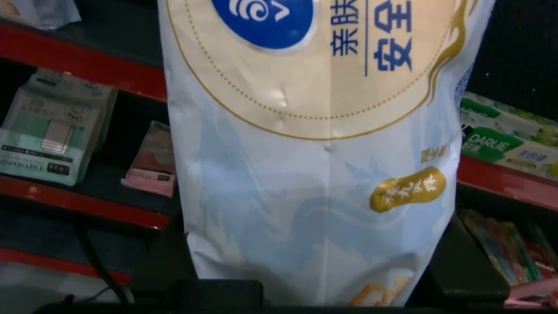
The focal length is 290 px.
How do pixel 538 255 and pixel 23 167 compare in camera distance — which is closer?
pixel 23 167

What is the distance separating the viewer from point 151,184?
0.691m

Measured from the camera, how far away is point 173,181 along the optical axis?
0.699m

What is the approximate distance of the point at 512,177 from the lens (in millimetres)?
443

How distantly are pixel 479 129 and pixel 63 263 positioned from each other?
1163mm

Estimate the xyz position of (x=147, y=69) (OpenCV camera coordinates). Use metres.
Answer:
(-0.170, -0.114, 0.370)

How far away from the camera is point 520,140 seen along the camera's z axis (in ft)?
1.333

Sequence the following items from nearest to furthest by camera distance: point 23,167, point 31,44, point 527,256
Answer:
point 31,44, point 23,167, point 527,256

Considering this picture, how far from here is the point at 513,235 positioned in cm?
90.9

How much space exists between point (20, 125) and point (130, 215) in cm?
31.2

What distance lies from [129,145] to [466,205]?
1042mm

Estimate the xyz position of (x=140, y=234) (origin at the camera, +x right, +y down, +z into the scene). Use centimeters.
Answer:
(-48.0, 26.3, 99.2)

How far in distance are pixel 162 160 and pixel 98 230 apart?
1.553ft

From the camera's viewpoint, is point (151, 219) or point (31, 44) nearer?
point (31, 44)

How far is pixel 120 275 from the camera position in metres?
0.923

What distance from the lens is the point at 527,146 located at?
0.411m

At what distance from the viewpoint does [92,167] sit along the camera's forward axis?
706 mm

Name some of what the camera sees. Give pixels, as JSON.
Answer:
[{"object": "pack", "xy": [323, 149]}]
